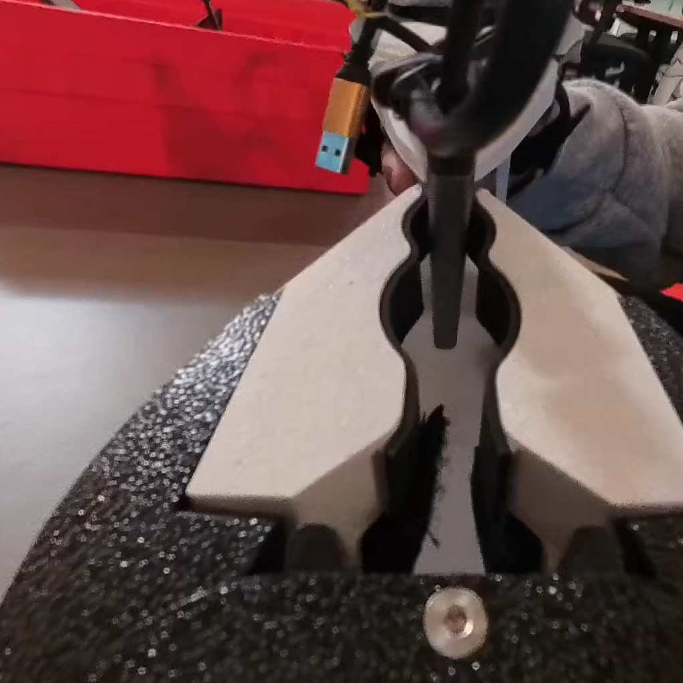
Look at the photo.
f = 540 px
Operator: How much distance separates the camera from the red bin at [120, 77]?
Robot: I'd estimate 13.0 in.
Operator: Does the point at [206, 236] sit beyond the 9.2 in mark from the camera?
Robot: Yes
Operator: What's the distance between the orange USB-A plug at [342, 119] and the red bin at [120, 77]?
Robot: Just about 9.1 in.
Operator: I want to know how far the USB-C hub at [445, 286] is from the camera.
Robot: I'd say 4.9 in.
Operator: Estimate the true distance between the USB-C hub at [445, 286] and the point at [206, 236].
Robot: Estimated: 9.3 in.
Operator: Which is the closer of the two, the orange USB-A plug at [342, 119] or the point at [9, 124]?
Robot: Should be the orange USB-A plug at [342, 119].
